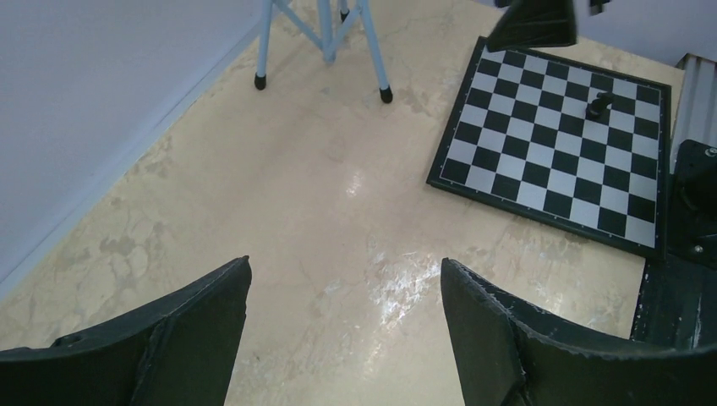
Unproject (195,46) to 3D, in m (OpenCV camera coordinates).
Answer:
(-0.279, -0.264, 0.596)

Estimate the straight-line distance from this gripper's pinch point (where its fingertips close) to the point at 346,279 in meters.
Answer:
0.323

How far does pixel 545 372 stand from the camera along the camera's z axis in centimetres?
6.6

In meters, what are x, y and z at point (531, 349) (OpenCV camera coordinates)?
(0.033, 0.028, 0.071)

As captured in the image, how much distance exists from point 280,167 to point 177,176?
0.150 metres

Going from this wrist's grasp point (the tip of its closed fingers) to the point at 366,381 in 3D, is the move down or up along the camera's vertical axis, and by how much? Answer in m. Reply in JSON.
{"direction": "down", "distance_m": 0.174}

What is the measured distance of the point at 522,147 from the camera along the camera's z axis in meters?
0.526

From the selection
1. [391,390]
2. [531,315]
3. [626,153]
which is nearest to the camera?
[531,315]

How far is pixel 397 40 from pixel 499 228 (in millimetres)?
389

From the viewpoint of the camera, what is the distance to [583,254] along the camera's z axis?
47.7 cm

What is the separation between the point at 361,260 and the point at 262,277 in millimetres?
129

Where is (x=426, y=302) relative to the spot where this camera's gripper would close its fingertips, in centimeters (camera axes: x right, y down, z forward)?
(8.5, 9.5, 30.2)

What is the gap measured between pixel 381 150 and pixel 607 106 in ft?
1.179

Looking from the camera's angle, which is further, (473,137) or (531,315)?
(473,137)

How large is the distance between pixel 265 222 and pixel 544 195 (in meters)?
0.382

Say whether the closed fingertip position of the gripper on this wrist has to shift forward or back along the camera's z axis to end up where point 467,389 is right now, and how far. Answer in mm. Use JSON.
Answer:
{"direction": "back", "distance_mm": 35}

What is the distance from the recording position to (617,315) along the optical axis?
0.442m

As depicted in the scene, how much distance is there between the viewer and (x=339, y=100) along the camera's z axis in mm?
594

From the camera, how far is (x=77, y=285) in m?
0.461

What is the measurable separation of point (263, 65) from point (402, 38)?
0.259 m

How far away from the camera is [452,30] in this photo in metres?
0.667

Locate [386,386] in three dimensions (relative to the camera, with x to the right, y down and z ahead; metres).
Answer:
(0.025, 0.204, 0.409)

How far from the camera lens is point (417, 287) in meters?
0.459

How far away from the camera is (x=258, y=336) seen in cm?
43.3

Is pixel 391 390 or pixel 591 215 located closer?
pixel 391 390

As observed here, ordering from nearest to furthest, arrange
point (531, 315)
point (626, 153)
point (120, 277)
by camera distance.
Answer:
point (531, 315), point (120, 277), point (626, 153)
